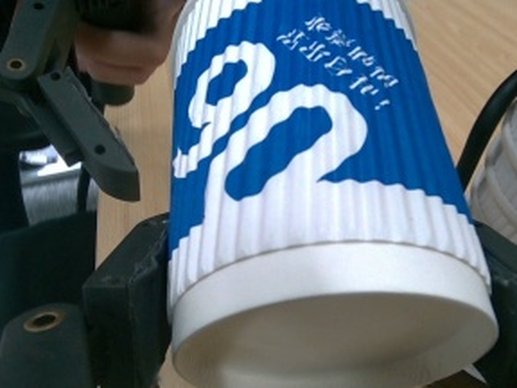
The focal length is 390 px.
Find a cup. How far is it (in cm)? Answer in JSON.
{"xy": [316, 207], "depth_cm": 5.9}
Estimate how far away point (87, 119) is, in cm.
11.4
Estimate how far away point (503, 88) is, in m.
0.126
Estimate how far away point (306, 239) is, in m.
0.057
